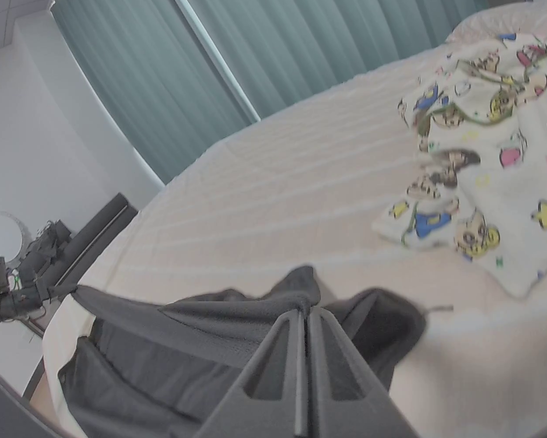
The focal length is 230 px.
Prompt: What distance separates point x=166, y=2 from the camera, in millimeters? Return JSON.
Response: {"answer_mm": 1134}

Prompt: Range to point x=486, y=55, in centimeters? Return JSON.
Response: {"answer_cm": 15}

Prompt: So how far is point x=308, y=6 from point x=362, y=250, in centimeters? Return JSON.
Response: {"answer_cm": 146}

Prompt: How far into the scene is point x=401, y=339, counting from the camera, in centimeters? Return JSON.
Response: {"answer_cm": 13}

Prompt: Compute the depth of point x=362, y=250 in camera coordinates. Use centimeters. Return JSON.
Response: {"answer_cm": 22}

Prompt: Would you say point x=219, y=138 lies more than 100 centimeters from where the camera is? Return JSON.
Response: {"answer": true}

